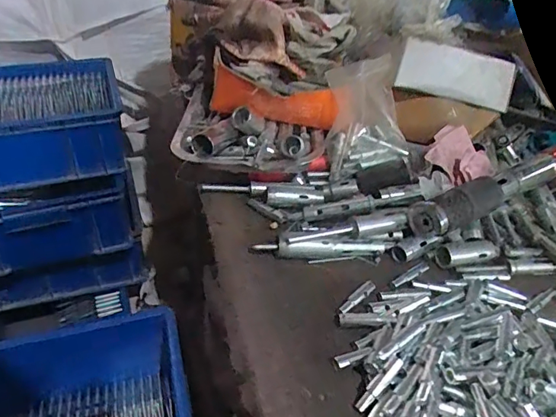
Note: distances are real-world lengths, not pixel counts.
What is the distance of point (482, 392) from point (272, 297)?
195mm

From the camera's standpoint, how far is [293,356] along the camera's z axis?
40.5 centimetres

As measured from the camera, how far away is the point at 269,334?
1.380 ft

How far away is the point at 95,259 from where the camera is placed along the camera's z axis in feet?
3.139

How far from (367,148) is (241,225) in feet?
0.600

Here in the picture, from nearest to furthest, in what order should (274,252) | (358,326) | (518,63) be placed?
1. (358,326)
2. (274,252)
3. (518,63)

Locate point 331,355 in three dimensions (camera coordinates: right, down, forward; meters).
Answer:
(0.046, 0.125, 0.405)

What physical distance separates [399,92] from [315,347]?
349 millimetres

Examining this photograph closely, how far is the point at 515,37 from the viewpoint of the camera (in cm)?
61.3

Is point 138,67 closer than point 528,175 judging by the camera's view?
No

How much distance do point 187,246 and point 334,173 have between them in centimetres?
79.1

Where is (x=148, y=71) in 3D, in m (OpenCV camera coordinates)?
(-0.276, -0.291, 1.012)

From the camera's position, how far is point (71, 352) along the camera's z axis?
2.177 feet

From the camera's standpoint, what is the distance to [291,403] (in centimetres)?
36.9

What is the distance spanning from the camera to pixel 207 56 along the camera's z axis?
25.39 inches

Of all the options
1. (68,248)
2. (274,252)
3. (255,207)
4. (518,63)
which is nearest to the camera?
(274,252)

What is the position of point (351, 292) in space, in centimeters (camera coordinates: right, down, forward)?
(7.1, 8.2, 46.0)

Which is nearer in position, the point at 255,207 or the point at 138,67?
the point at 255,207

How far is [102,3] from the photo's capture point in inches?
35.47

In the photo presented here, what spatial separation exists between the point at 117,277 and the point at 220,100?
22.92 inches

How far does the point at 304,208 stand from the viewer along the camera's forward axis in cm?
54.2

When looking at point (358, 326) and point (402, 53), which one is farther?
point (402, 53)

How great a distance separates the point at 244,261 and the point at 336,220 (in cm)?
11.8
